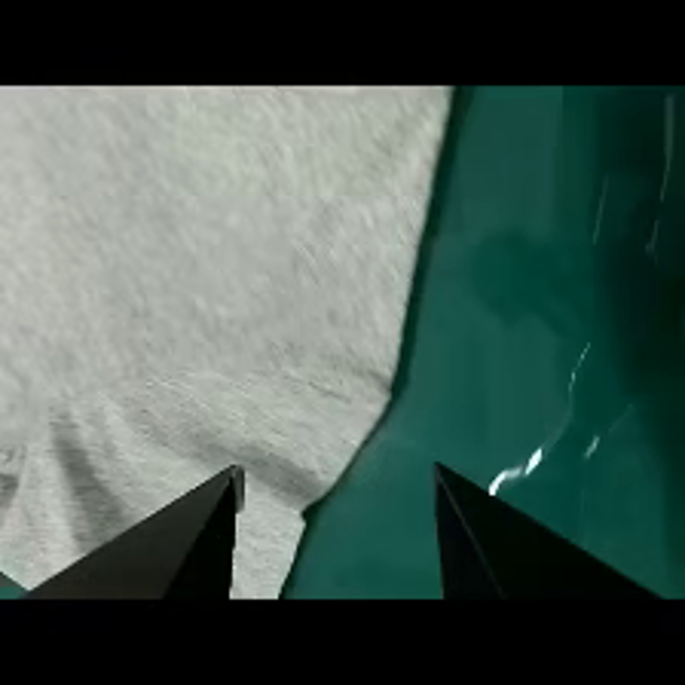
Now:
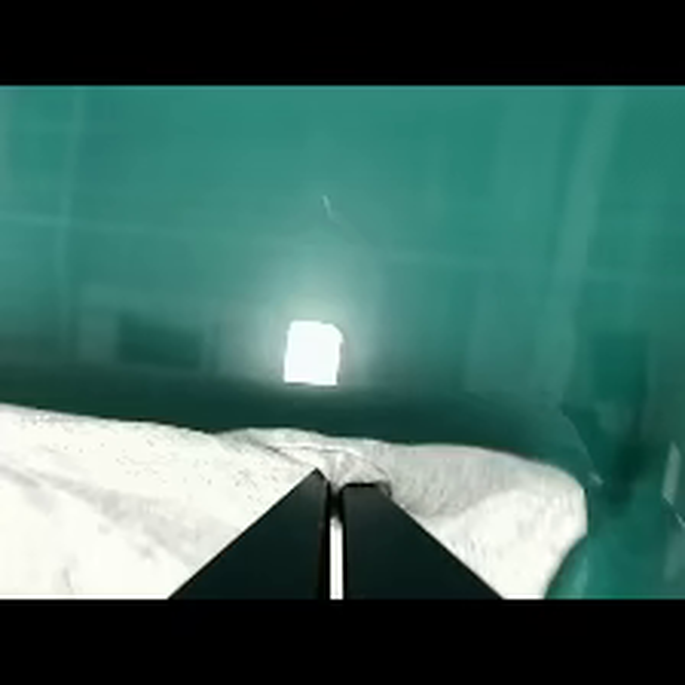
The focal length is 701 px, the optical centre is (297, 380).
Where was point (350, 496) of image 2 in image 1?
on the gripper
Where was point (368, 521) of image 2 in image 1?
on the gripper
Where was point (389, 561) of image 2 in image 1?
on the gripper
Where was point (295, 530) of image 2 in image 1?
on the gripper
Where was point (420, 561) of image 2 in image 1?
on the gripper
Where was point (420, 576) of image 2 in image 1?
on the gripper
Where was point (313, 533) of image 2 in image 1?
on the gripper
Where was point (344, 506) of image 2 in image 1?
on the gripper
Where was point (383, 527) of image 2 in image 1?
on the gripper
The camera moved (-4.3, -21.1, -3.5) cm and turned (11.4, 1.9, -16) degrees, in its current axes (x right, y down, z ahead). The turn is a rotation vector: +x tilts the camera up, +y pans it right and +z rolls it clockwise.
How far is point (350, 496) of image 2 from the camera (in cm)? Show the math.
Match in image 1: it moves with the camera, so can't triangulate
Depth by eye ≈ 14.8 cm
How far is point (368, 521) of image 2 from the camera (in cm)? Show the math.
Match in image 1: it moves with the camera, so can't triangulate
Depth by eye ≈ 13.4 cm
